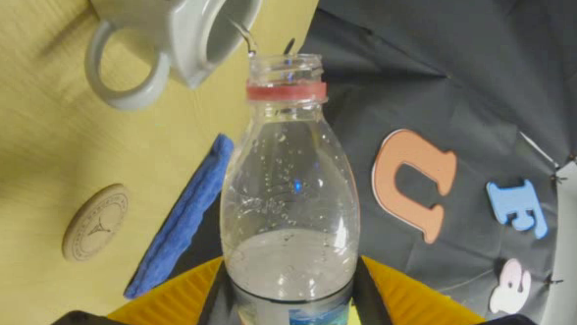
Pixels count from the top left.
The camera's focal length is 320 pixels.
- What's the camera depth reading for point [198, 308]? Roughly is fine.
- 9 cm
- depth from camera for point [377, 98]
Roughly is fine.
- 81 cm
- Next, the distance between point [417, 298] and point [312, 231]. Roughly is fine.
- 5 cm
